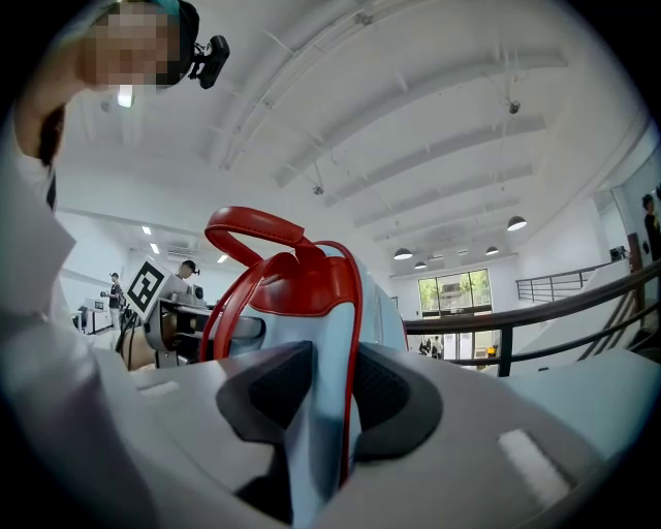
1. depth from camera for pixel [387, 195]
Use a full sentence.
Seen from the camera, pixel [387, 195] lies at a depth of 1.990 meters.
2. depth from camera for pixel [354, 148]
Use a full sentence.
Seen from the camera, pixel [354, 148] lies at a depth of 1.267 meters.
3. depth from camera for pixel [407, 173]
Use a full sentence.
Seen from the camera, pixel [407, 173] lies at a depth of 1.563 meters.
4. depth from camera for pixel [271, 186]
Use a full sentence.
Seen from the camera, pixel [271, 186] lies at a depth of 1.513 meters.
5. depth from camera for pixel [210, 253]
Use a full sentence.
Seen from the camera, pixel [210, 253] lies at a depth of 2.911 meters.
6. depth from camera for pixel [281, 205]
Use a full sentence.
Seen from the camera, pixel [281, 205] lies at a depth of 1.829 meters.
